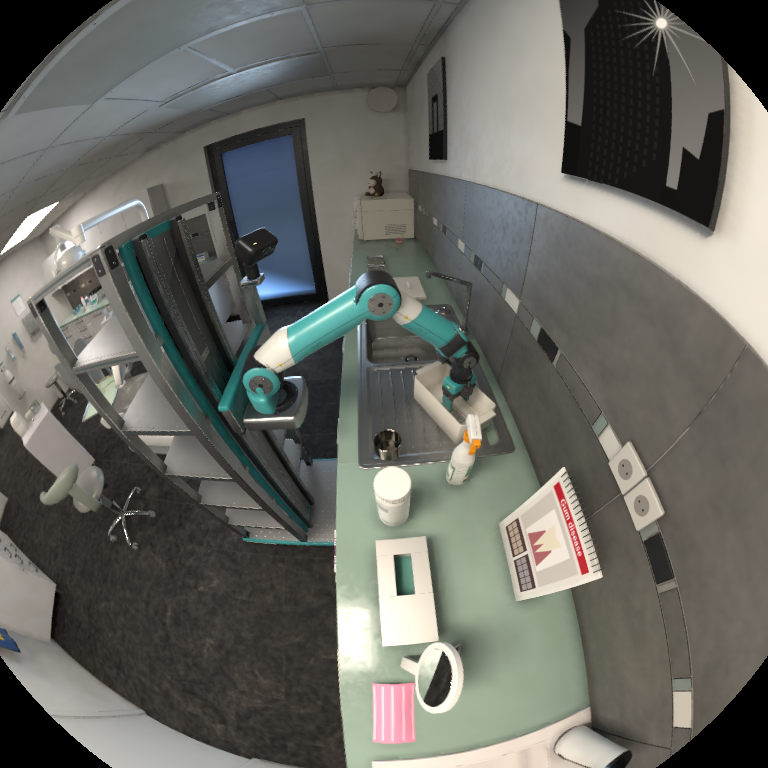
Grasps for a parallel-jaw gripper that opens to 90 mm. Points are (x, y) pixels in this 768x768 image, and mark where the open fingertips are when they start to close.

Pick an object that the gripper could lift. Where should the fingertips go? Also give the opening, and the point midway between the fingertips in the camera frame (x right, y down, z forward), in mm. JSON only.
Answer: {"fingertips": [[372, 493], [413, 491]], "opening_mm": 90, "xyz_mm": [19, 240, 595]}

